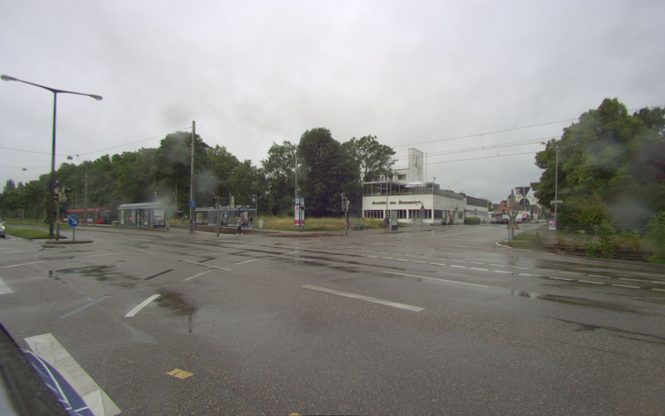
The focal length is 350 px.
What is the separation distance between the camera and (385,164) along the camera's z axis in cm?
7830

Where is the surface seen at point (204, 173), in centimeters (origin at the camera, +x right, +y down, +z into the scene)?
(-2654, -705, 7441)

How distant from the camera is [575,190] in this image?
145ft

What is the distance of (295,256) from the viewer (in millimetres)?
14129

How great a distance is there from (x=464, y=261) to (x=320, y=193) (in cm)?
4983

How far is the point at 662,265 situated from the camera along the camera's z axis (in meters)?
12.5

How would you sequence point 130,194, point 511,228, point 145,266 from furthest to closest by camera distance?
point 130,194
point 511,228
point 145,266

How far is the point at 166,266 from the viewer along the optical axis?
1044 cm

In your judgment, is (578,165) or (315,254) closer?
(315,254)

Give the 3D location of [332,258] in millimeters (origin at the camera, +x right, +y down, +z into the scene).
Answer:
(196, 1944, 13403)

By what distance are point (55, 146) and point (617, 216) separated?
4507 centimetres

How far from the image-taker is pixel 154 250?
15875 millimetres

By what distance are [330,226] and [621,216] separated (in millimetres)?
27351

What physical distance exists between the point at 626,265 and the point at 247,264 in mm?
14191

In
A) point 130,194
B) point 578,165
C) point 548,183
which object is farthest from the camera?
point 130,194

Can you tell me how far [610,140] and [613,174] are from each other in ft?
20.0

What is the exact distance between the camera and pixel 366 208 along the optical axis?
62.5 metres

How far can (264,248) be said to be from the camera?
17313mm

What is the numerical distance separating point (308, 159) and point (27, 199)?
182 feet

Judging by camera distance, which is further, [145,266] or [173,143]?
[173,143]

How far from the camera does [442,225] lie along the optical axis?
59.2m

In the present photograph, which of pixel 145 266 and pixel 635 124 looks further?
pixel 635 124

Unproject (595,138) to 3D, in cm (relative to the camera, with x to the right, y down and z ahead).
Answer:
(3309, -816, 4262)
